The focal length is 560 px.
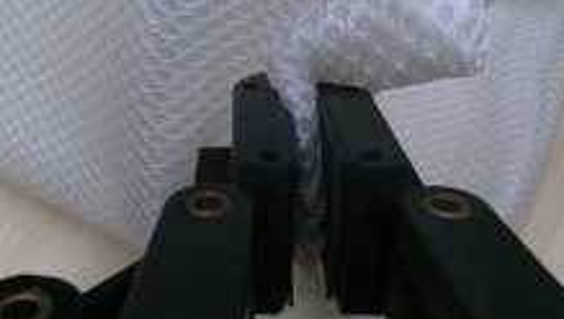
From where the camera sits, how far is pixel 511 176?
0.187 meters

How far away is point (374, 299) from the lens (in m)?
0.088

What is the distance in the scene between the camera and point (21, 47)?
149 mm

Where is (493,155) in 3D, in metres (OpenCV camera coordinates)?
(0.069, -0.002, 0.187)

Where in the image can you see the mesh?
(137, 6)

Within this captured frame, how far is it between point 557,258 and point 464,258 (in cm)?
13.8

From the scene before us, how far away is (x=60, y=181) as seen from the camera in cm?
16.5

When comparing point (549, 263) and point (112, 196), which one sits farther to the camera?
point (549, 263)

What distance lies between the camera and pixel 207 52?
12.1cm

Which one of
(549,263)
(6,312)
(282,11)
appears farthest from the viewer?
(549,263)

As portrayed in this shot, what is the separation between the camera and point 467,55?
0.092 m

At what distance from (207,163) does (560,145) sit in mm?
150

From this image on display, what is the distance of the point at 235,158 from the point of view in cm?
8.3

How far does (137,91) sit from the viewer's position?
5.12 inches

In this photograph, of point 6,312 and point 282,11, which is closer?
point 6,312

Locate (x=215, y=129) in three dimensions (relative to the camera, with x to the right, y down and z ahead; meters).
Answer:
(-0.016, -0.007, 0.129)

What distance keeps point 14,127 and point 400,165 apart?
12.6 cm

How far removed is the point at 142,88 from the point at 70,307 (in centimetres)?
7.5
